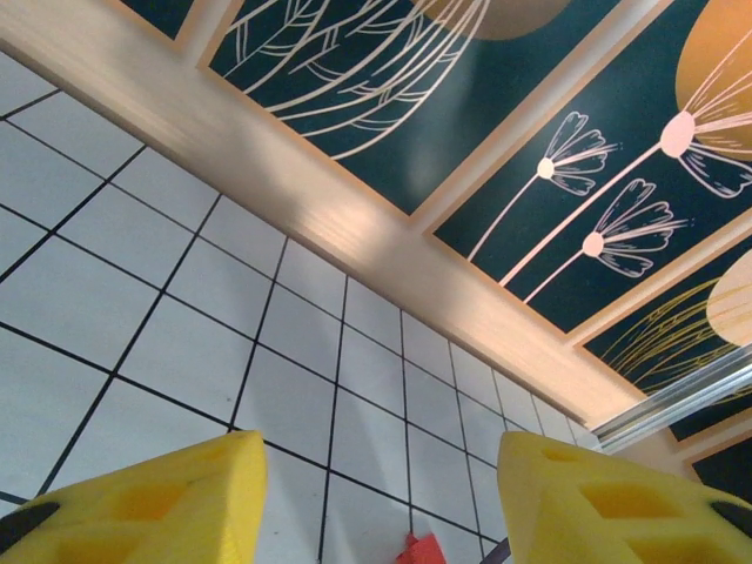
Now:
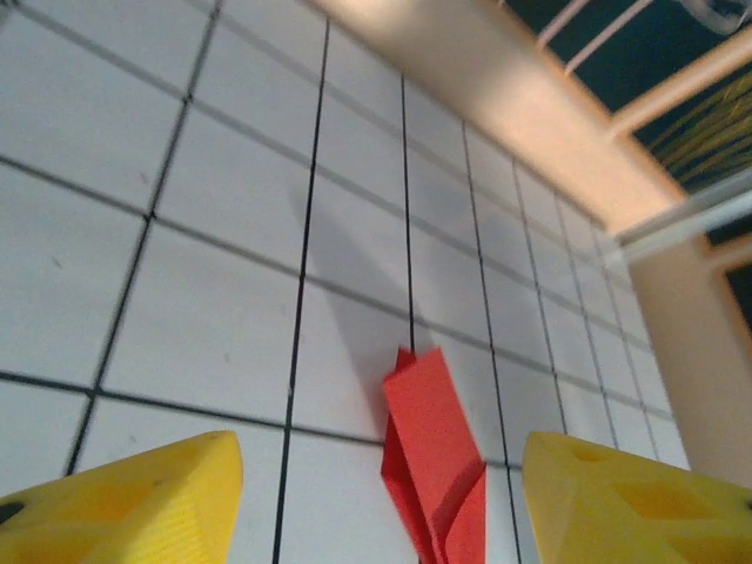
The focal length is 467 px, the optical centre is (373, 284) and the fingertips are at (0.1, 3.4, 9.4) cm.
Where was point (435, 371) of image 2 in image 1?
[428, 549]
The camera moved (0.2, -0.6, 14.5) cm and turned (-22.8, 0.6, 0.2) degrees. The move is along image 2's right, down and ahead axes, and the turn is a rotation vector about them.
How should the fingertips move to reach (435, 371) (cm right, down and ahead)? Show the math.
Match in image 1: (428, 549)
Lens distortion: small, but the parallax is too slight for a reliable depth
Depth by eye: about 33.9 cm
Right of the camera = (x - centre x) * depth / focal length = (435 - 373) * 33.9 / 467 = 4.5 cm
Down from the camera = (y - centre y) * depth / focal length = (371 - 284) * 33.9 / 467 = 6.3 cm
From the fingertips = (right, down, depth) - fingertips = (4.5, 6.3, 33.9) - (0.1, 3.4, 9.4) = (4.4, 2.9, 24.5) cm
Between the fingers? no
